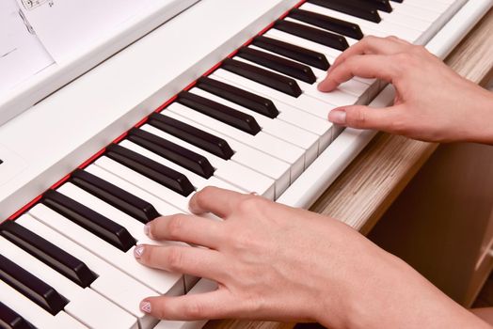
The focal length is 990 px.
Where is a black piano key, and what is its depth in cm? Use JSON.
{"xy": [89, 220], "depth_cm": 85.6}
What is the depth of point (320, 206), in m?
0.936
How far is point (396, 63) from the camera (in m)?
0.967
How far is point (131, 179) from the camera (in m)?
0.899
